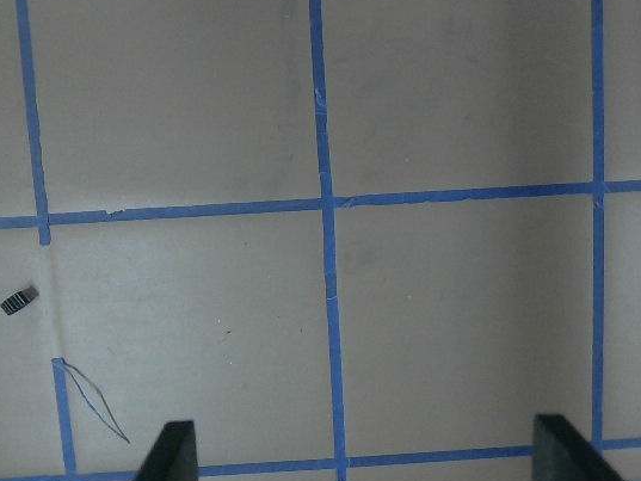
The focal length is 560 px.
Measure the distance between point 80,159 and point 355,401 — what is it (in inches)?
12.71

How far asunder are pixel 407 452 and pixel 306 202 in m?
0.251

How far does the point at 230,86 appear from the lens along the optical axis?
468mm

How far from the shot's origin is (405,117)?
1.560 feet

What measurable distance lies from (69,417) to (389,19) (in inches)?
17.72

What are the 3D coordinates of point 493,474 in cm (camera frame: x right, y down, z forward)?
(16.2, 21.9, 52.3)

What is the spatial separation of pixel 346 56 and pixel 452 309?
24.1 cm

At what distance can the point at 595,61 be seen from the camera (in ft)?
1.552

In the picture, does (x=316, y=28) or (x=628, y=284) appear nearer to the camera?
(x=316, y=28)

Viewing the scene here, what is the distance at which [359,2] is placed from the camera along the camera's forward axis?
46.1 cm

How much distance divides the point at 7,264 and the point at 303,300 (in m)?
0.260

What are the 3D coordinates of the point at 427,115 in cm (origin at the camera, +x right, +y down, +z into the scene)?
(9.2, -10.8, 47.6)

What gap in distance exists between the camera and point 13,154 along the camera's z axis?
471mm

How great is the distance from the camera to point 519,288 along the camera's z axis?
1.637 ft

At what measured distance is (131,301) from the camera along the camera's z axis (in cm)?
49.1

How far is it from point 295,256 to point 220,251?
0.066m

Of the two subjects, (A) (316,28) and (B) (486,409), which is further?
(B) (486,409)

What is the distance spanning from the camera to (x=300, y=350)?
502 mm

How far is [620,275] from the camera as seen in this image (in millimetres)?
500

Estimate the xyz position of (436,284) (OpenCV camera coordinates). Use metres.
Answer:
(0.103, 0.039, 0.497)
